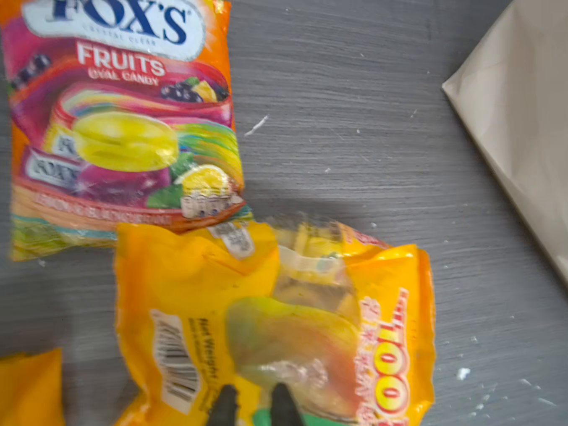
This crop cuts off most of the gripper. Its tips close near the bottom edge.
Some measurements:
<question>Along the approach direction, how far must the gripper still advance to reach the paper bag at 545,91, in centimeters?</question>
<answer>About 15.2 cm.</answer>
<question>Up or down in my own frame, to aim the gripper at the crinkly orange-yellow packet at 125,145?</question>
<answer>Up.</answer>
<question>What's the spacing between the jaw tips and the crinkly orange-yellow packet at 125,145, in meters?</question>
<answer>About 0.133 m.</answer>
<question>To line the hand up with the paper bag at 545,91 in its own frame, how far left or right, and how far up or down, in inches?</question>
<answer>Right: 8.0 in, up: 3.5 in.</answer>
